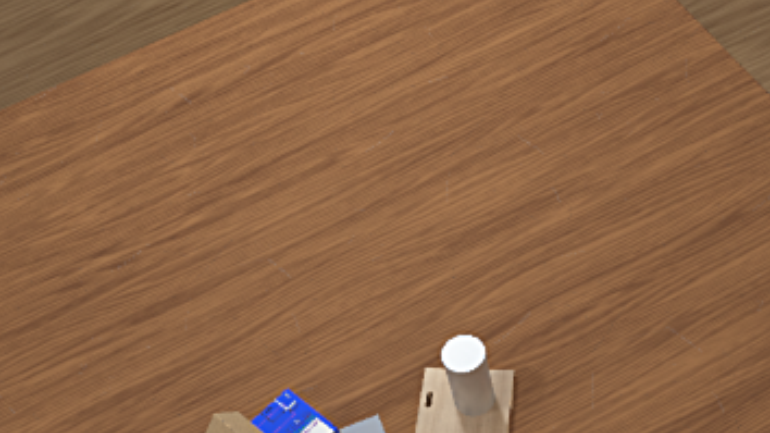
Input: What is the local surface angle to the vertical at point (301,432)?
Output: 90 degrees.
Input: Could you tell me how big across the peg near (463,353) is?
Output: 34 millimetres.
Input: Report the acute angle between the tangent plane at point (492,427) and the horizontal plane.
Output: 0 degrees.
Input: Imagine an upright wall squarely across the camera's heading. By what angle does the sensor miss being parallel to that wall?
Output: 49 degrees.
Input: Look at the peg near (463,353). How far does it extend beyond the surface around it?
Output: 69 millimetres.
